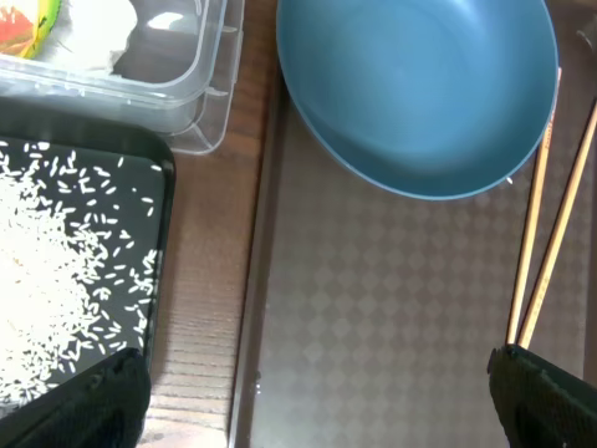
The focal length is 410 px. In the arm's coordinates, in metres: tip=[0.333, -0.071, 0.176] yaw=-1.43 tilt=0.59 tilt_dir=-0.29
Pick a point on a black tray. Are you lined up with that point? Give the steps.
Black tray: pixel (102, 141)
Spot straight below the gripper: (241, 294)
Gap right in the image: about -0.088 m
Gap up in the image: about 0.095 m
Image right, in the arm's axes = (cos(yaw), sin(yaw)) = (cos(-1.43), sin(-1.43)) = (0.140, -0.990)
Image up, in the arm's axes = (-sin(yaw), cos(yaw)) = (0.990, 0.140)
Move = gap right * image right + gap up * image up = -0.088 * (0.140, -0.990) + 0.095 * (0.990, 0.140) = (0.082, 0.100) m
Goal = tip + move = (0.333, -0.071) + (0.082, 0.100) = (0.415, 0.029) m
Length of the move = sqrt(0.082^2 + 0.100^2) = 0.129 m
Lined up (within 0.02 m)? 0.129 >= 0.02, so no
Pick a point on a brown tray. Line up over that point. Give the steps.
Brown tray: pixel (383, 268)
Spot straight below the gripper: (241, 294)
Gap right in the image: about 0.103 m
Gap up in the image: about 0.018 m
Image right, in the arm's axes = (cos(yaw), sin(yaw)) = (cos(-1.43), sin(-1.43)) = (0.140, -0.990)
Image up, in the arm's axes = (-sin(yaw), cos(yaw)) = (0.990, 0.140)
Move = gap right * image right + gap up * image up = 0.103 * (0.140, -0.990) + 0.018 * (0.990, 0.140) = (0.032, -0.099) m
Goal = tip + move = (0.333, -0.071) + (0.032, -0.099) = (0.365, -0.170) m
Length of the move = sqrt(0.032^2 + (-0.099)^2) = 0.104 m
Lined up before moving (within 0.02 m)? 0.104 >= 0.02, so no
